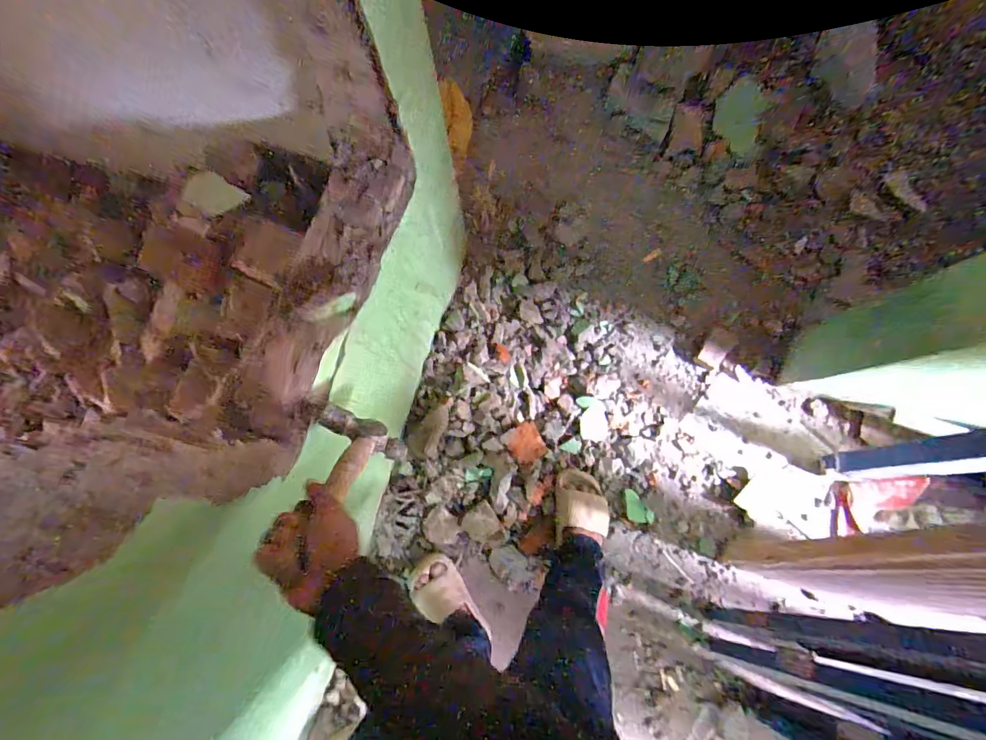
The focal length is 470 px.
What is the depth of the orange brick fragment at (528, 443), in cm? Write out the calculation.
Edge pixels: (516, 426), (534, 462)
Actual span ≈ 10.2 cm
Span in pixels = √((534 - 516)² + (462 - 426)²) = 40 px
Depth = focal length · actual span / span in pixels = 470 · 10.2 / 40 = 119.8 cm
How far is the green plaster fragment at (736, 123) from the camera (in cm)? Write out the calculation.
Edge pixels: (748, 77), (730, 152)
Actual span ≈ 19.9 cm
Span in pixels = √((748 - 730)² + (152 - 77)²) = 77 px
Depth = focal length · actual span / span in pixels = 470 · 19.9 / 77 = 121.5 cm
